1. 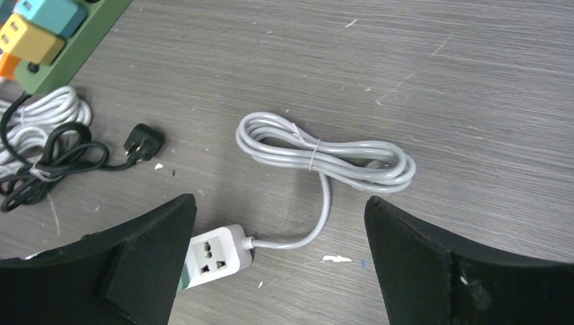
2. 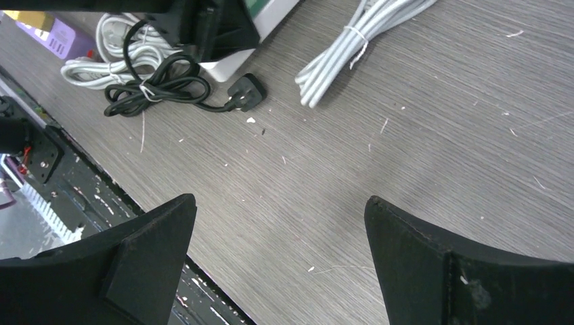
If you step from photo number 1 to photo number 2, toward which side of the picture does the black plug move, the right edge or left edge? right edge
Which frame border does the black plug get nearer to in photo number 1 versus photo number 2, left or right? left
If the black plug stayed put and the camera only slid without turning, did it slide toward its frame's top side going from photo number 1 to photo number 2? no
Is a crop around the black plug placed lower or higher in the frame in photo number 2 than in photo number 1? higher
